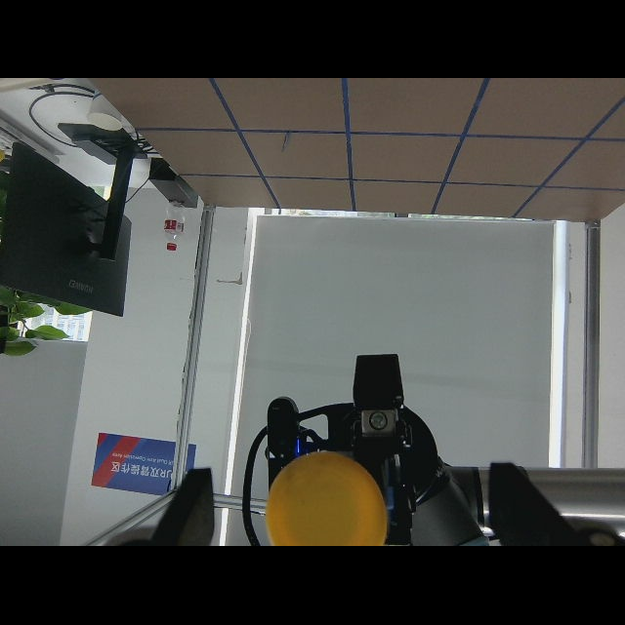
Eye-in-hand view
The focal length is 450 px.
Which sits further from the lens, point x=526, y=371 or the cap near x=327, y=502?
Point x=526, y=371.
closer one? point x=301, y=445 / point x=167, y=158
Point x=301, y=445.
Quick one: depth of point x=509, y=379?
2.38 m.
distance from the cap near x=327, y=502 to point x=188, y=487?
0.05 m.
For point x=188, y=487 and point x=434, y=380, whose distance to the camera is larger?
Point x=434, y=380.
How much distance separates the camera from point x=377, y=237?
2.57 m.
